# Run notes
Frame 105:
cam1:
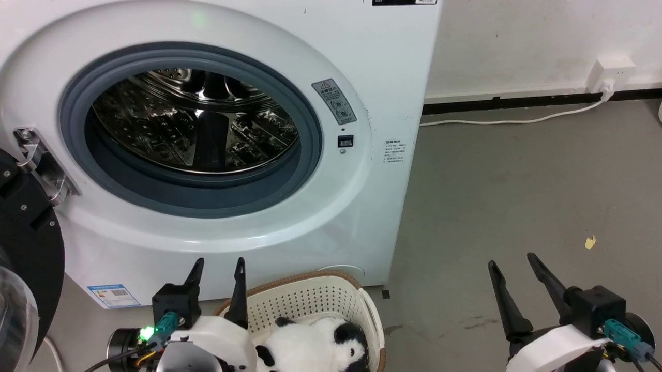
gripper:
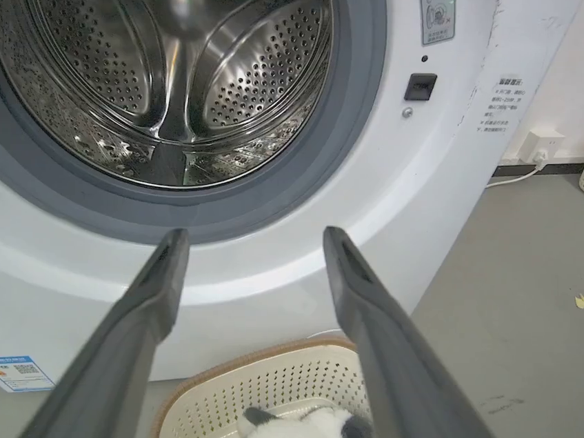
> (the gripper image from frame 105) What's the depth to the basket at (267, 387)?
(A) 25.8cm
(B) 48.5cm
B
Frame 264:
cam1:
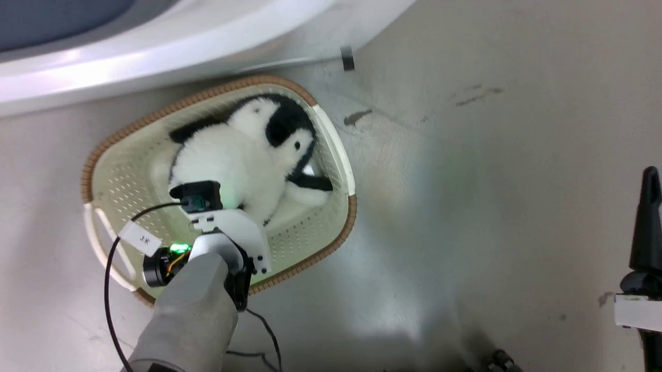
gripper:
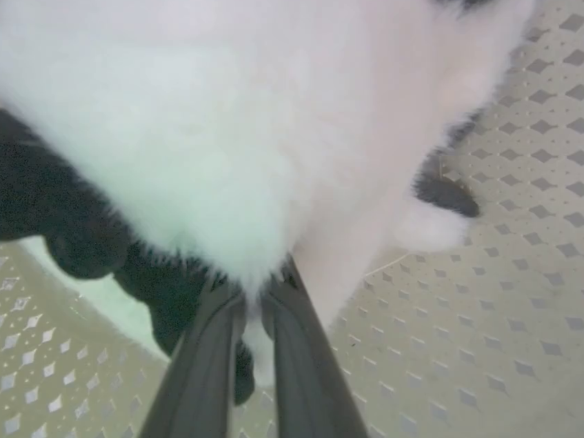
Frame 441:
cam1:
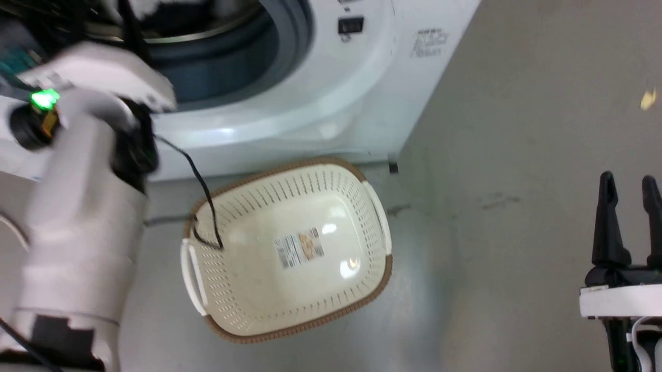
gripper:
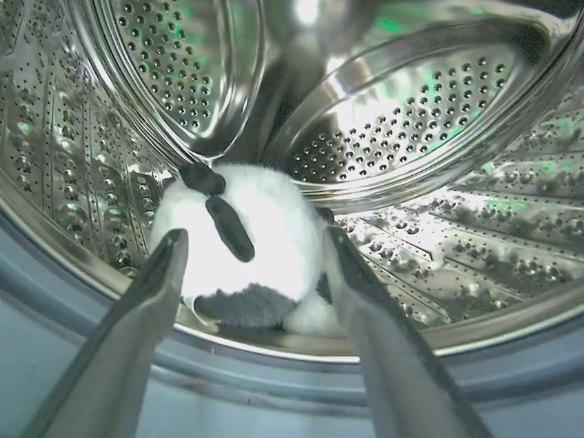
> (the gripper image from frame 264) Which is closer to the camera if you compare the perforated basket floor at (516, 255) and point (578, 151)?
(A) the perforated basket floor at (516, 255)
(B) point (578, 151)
B
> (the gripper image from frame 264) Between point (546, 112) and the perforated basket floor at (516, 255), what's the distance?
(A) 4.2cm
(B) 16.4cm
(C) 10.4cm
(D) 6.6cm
D
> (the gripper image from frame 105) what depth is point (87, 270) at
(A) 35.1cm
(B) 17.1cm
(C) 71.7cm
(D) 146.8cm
A
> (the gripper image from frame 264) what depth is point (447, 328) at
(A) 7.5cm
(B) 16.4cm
B
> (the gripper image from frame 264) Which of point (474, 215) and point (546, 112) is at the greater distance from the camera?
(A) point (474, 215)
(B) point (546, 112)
A
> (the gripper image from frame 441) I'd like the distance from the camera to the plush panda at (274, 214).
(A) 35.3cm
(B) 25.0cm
B
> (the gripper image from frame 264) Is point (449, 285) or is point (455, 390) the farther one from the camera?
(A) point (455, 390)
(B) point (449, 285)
B
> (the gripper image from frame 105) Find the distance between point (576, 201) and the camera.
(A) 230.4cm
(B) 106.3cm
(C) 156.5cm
B
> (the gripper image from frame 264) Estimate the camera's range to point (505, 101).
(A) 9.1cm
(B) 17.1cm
B
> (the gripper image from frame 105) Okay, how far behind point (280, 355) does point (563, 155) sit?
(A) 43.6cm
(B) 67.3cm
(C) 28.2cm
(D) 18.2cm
B
